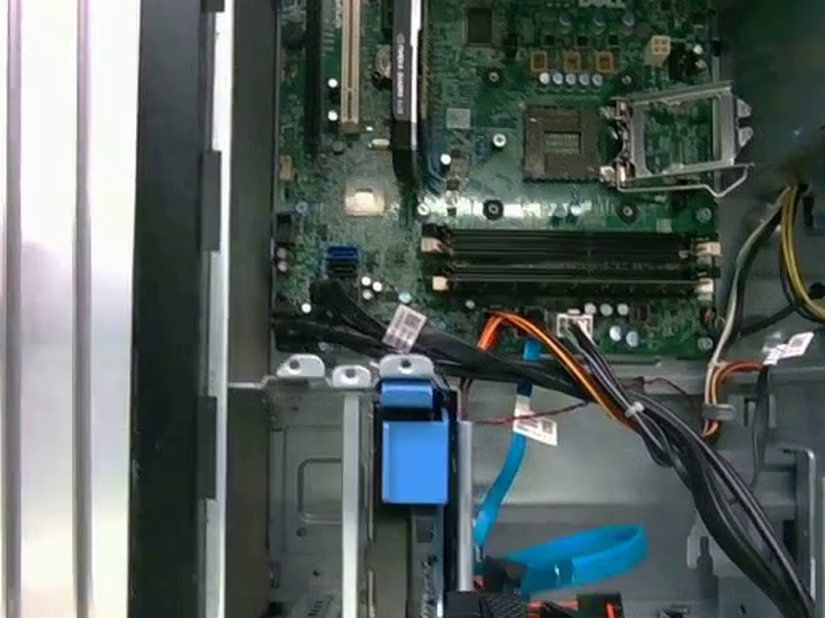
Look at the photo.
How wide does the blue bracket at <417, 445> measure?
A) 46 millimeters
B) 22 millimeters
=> B) 22 millimeters
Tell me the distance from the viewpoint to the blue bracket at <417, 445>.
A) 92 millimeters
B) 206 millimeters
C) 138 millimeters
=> B) 206 millimeters
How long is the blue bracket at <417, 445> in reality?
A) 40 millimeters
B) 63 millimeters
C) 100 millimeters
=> A) 40 millimeters
